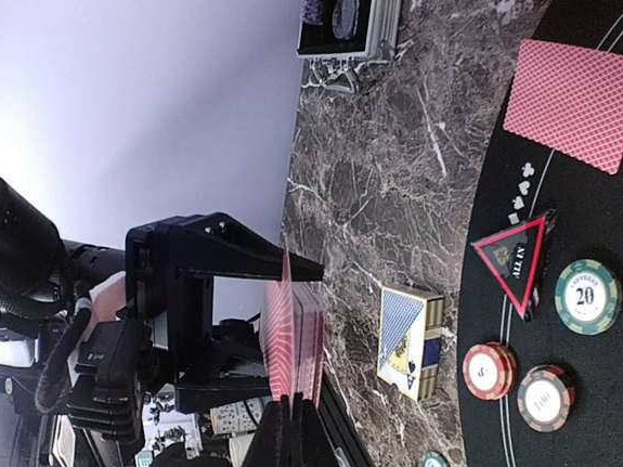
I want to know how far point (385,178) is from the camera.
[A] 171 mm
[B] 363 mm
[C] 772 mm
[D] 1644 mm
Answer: B
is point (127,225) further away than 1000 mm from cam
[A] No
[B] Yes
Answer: A
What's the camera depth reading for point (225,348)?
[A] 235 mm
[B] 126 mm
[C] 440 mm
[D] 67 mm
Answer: A
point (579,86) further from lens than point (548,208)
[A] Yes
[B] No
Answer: B
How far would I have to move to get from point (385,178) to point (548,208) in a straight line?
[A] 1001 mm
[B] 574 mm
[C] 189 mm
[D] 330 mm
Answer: C
